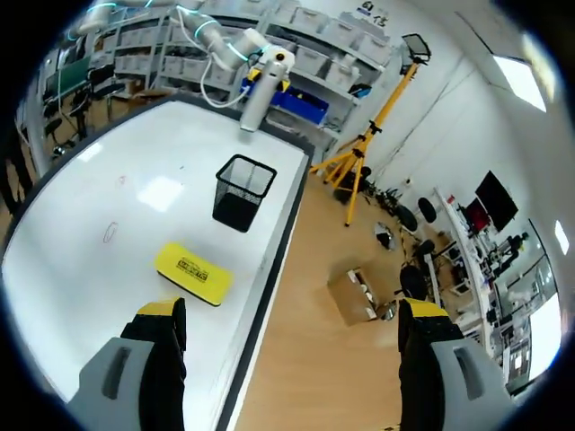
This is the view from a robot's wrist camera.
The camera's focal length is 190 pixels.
**Question:** how long the black holder at pixel <244, 180> in real life
(Unit: m) Digits only.
**Answer:** 0.120

**Question:** Quick one: depth of the black holder at pixel <244, 180> (m)? Digits only.
**Answer:** 0.323

